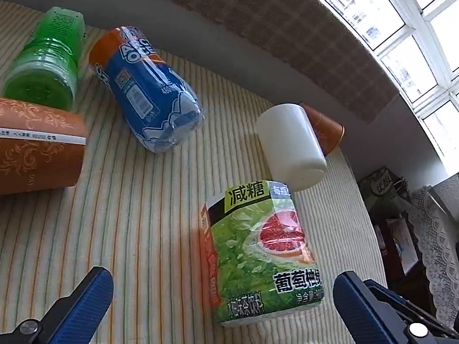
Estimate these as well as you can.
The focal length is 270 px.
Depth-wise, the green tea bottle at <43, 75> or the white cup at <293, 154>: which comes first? the green tea bottle
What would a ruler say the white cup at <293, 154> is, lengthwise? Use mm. 112 millimetres
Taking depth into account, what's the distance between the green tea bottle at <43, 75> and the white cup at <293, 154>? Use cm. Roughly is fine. 26 centimetres
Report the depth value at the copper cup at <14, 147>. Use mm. 117 millimetres
